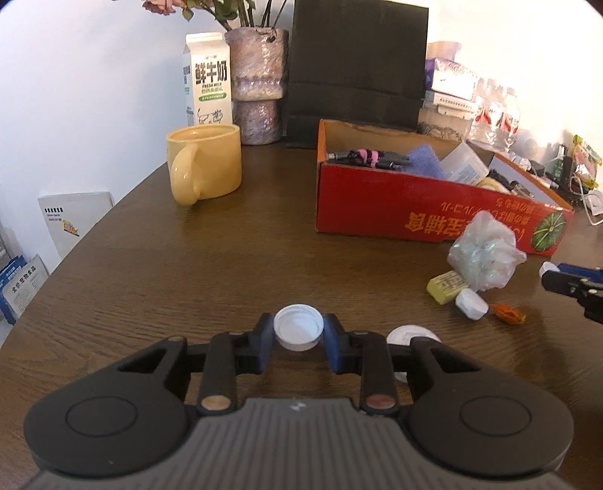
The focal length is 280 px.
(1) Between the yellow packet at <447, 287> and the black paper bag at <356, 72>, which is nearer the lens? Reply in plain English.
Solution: The yellow packet, it seems.
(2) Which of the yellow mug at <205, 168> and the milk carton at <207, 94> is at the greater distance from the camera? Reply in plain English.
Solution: The milk carton, by depth.
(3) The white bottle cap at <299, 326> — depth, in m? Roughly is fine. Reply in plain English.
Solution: 0.15 m or so.
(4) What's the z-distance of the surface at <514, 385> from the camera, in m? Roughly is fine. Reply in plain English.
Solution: Its depth is about 0.05 m.
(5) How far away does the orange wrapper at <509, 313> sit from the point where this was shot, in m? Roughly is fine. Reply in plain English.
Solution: Estimated at 0.18 m.
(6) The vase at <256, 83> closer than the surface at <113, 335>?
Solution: No
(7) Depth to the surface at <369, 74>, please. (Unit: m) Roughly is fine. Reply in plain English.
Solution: 0.44 m.
